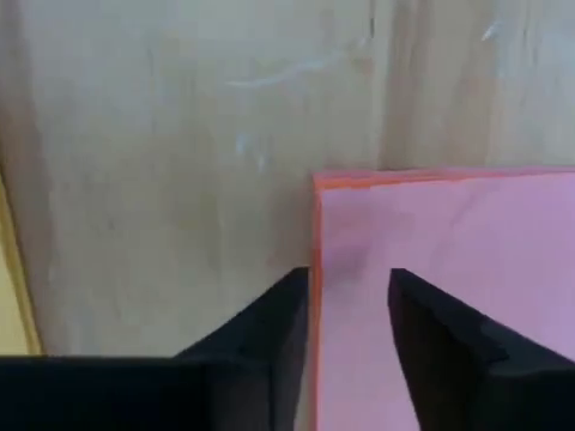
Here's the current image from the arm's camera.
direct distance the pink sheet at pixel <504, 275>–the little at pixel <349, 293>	6 cm
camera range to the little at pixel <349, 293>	12 cm
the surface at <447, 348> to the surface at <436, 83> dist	8 cm
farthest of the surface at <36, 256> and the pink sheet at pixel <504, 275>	The pink sheet at pixel <504, 275>
